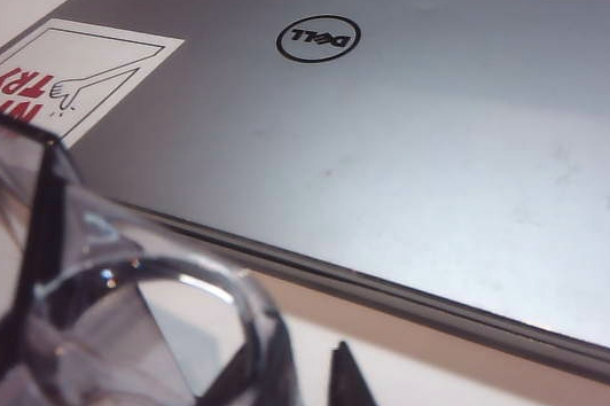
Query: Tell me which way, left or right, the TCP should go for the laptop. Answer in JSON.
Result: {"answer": "right"}
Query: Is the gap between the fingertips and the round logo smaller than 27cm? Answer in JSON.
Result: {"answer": true}
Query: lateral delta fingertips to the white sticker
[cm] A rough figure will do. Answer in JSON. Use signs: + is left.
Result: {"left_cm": 13}
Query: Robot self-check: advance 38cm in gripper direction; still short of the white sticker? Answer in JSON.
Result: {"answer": false}
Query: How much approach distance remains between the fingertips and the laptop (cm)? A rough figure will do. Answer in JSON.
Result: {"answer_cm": 11}
